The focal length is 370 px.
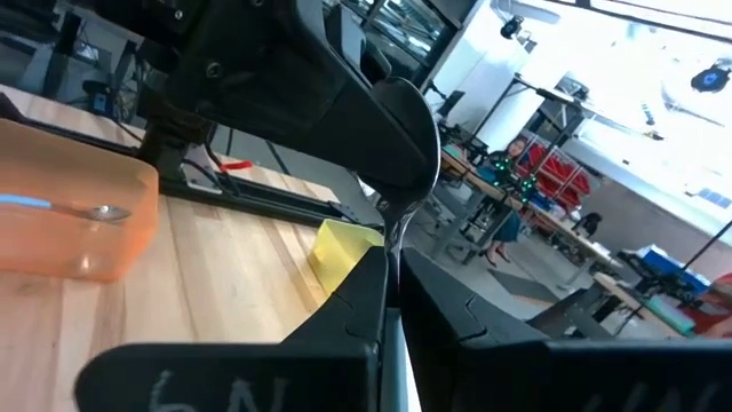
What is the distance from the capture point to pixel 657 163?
16.052 ft

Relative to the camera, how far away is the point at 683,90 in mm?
4464

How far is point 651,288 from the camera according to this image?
8.546ft

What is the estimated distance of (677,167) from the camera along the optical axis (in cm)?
476.6

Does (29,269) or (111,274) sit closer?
(29,269)

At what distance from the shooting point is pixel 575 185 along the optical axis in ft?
17.534

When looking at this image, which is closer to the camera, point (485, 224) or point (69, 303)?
point (69, 303)

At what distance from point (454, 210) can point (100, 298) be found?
3.363 metres

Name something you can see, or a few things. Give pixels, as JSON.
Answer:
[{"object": "spoon", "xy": [396, 218]}]

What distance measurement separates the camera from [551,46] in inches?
201.40

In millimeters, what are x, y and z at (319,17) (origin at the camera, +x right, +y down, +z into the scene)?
(-14, -60, 121)

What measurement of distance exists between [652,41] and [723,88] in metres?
0.908

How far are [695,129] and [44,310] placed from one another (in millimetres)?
6164

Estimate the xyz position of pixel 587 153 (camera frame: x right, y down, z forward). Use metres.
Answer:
(3.258, -0.701, 5.378)

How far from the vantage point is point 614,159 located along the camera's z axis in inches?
204.84

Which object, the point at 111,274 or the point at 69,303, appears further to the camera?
the point at 111,274

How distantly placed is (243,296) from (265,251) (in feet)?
0.351

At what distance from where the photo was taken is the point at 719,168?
4477 mm
